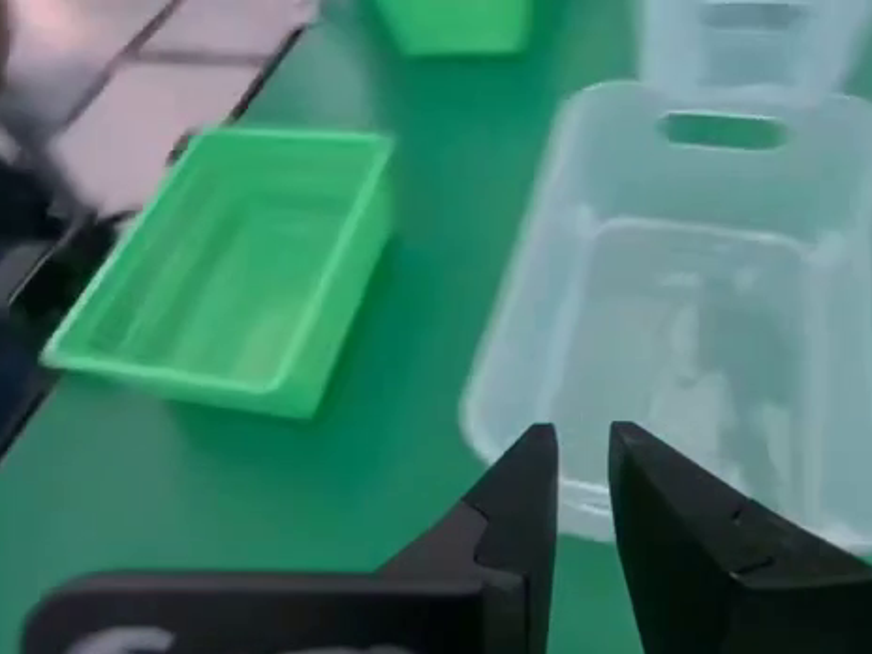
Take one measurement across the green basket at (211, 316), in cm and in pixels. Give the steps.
True size ≈ 12.3 cm
Edge pixels: (139, 219), (356, 310)
Size in pixels = √((356 - 139)² + (310 - 219)²) = 235 px
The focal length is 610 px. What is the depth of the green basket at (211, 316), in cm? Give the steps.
Depth = focal length × true size / size in pixels = 610 × 12.3 / 235 = 31.9 cm
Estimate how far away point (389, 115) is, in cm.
41.4
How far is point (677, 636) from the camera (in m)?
0.072
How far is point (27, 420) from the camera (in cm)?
30.9
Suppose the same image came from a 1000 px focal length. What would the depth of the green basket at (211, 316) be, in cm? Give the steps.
Depth = focal length × true size / size in pixels = 1000 × 12.3 / 235 = 52.3 cm
